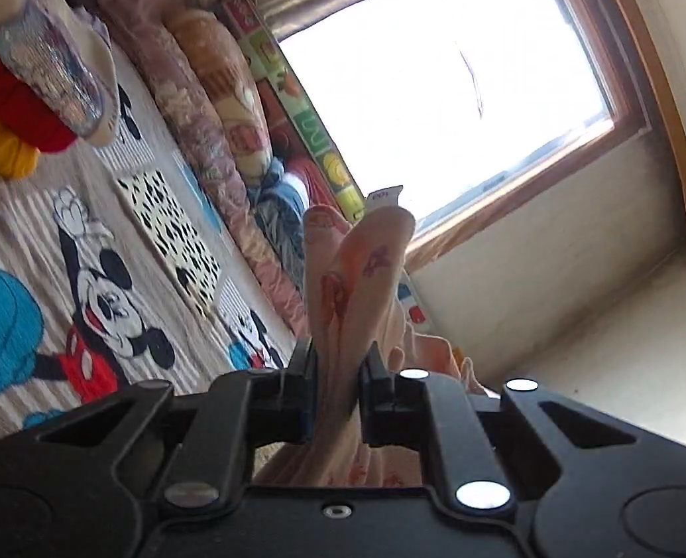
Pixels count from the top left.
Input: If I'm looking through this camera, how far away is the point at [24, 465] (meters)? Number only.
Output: 0.06
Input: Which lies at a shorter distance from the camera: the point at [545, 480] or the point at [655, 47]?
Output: point at [545, 480]
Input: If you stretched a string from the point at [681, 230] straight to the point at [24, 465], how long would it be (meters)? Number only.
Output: 2.87
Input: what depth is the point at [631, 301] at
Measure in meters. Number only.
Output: 2.16
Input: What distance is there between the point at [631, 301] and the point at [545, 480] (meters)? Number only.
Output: 2.52
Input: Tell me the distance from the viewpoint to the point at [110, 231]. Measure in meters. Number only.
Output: 0.60
